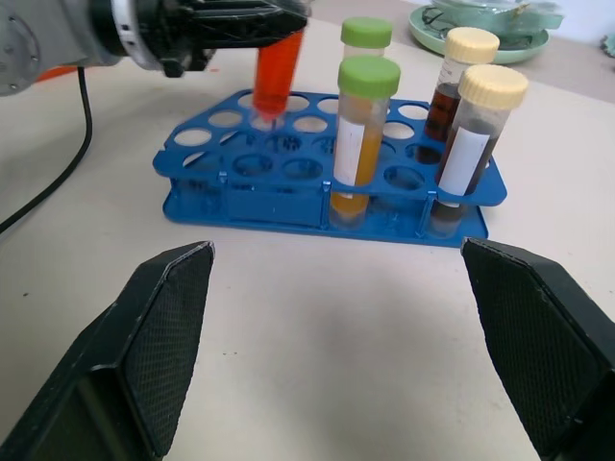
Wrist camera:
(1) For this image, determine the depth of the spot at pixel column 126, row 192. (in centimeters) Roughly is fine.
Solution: 30 cm
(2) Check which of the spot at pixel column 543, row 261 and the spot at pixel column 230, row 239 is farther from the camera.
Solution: The spot at pixel column 230, row 239
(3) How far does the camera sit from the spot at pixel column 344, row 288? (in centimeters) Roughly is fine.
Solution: 24 cm
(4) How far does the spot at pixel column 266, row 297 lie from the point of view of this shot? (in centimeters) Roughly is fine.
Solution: 24 cm
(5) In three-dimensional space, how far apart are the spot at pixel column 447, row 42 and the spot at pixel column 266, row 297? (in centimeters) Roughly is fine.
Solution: 20 cm
